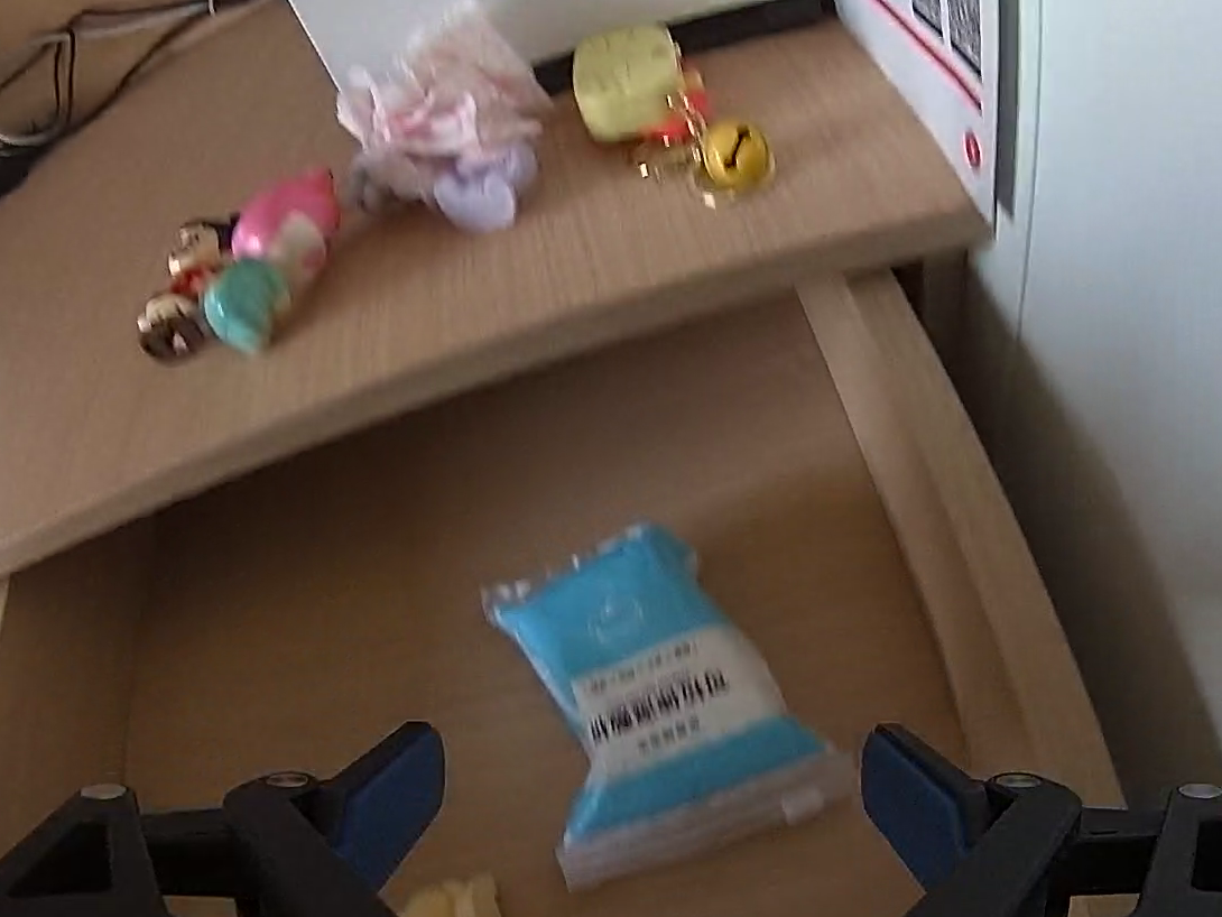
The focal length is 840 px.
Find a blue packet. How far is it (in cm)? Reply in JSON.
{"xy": [662, 713], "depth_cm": 26.1}
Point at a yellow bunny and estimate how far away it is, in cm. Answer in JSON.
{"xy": [459, 916], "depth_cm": 27.7}
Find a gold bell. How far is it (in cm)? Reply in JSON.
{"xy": [731, 153], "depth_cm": 24.9}
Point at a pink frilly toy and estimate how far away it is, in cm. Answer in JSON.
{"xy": [443, 110], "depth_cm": 27.0}
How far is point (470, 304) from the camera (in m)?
0.260
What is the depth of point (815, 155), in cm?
25.8
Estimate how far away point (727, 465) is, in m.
0.353
